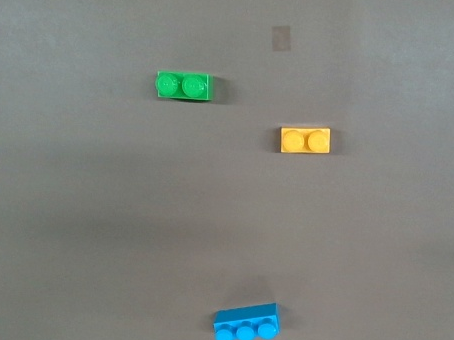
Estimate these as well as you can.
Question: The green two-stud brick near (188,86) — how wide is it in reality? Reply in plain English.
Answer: About 3.0 centimeters across.

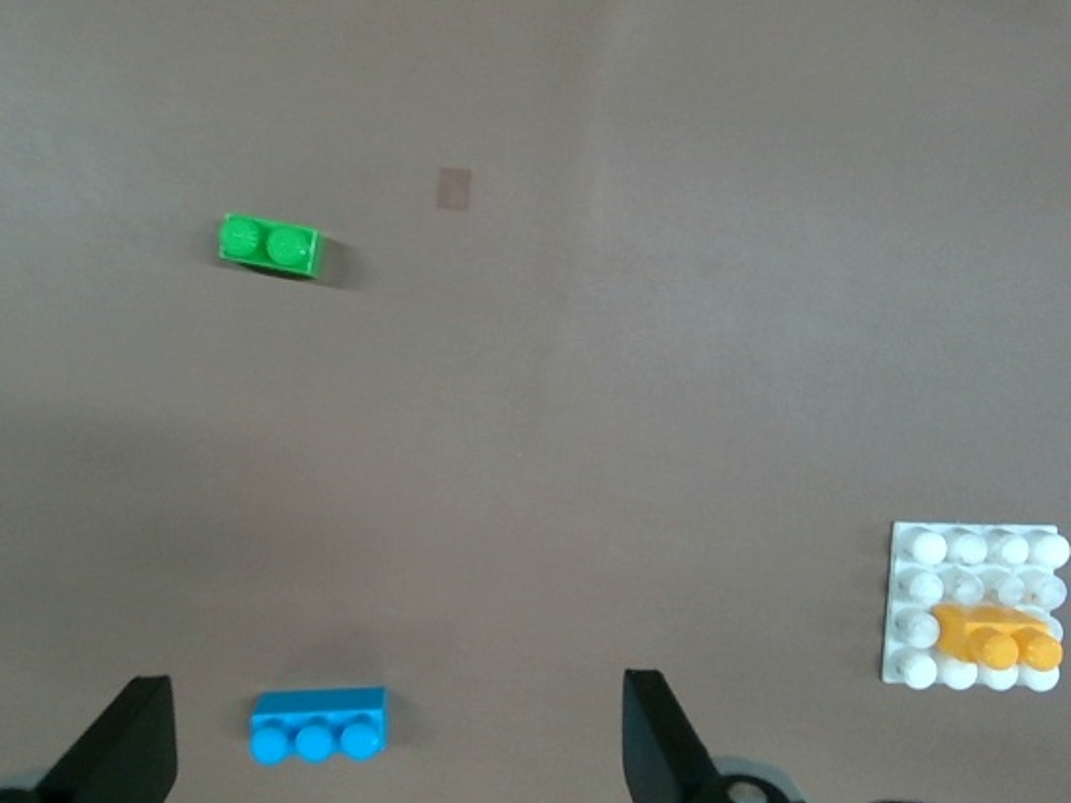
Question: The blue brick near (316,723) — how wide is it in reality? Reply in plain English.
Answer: About 5.0 centimeters across.

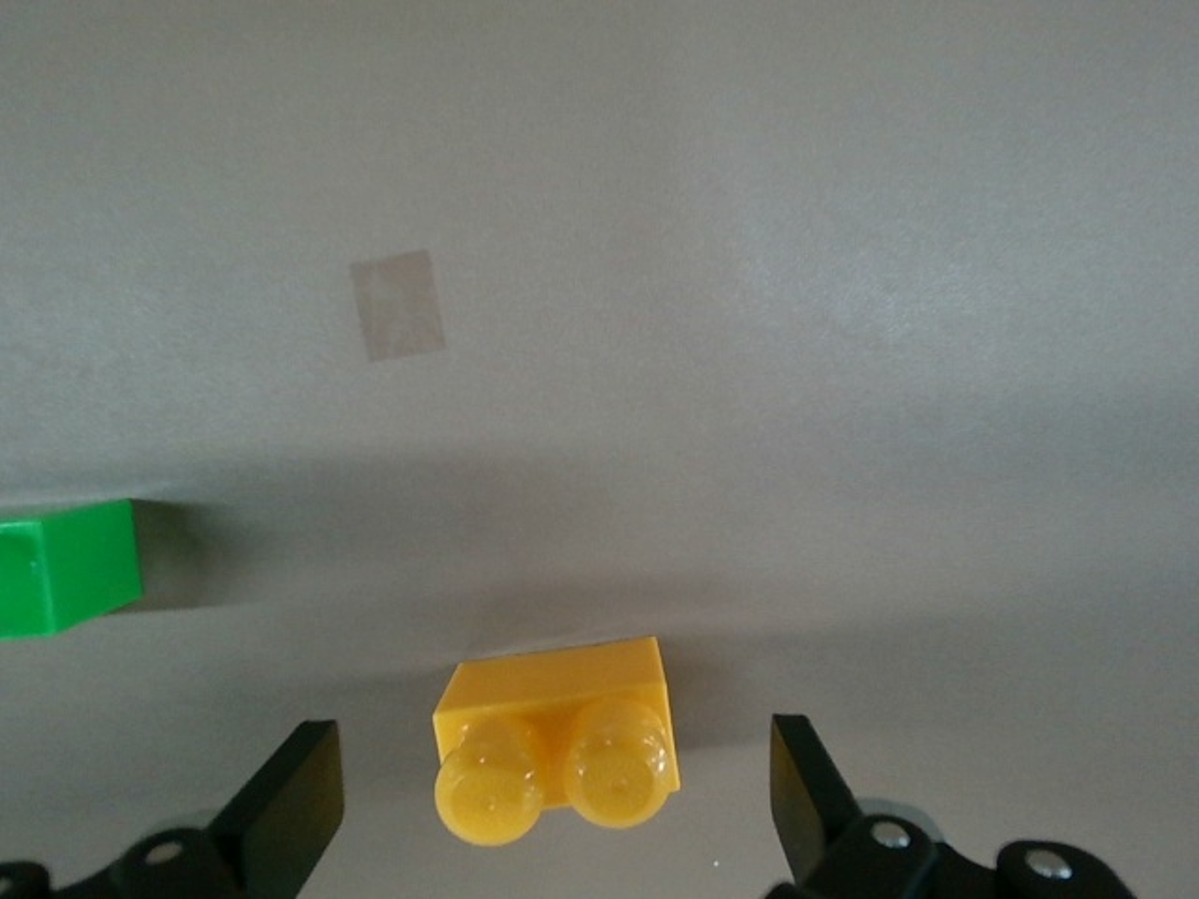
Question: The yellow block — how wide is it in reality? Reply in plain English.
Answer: About 5.9 centimeters across.

